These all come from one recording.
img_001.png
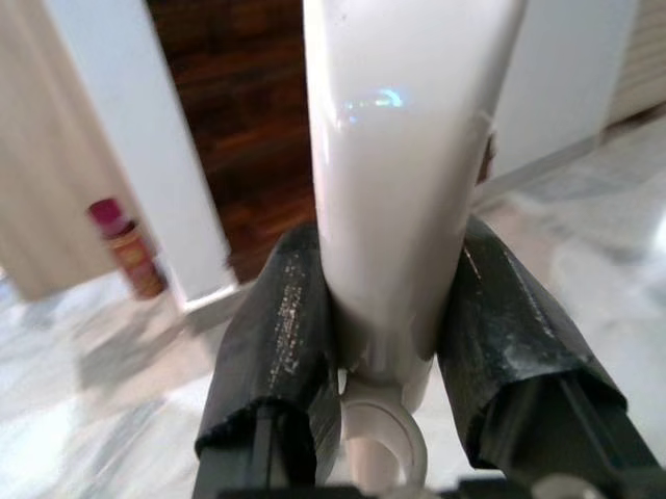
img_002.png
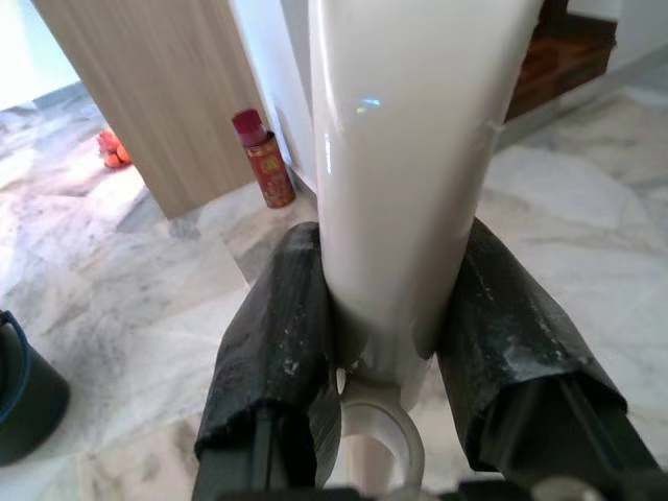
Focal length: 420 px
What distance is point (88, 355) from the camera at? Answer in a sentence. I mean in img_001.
That's 108.3 cm.

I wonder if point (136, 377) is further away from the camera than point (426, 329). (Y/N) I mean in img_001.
Y.

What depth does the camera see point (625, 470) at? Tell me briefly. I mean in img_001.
Approximately 6.8 cm.

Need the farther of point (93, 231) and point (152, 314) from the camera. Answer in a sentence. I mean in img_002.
Point (93, 231) sits farther back.

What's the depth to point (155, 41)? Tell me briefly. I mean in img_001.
80.5 cm.

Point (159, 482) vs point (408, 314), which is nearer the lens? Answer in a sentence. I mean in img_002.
Point (408, 314) is nearer.

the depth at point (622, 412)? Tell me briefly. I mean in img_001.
About 7.5 cm.

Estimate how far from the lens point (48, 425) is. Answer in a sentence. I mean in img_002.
Point (48, 425) sits about 91.3 cm away.

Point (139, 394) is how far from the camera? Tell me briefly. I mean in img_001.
Somewhere near 96.4 cm.

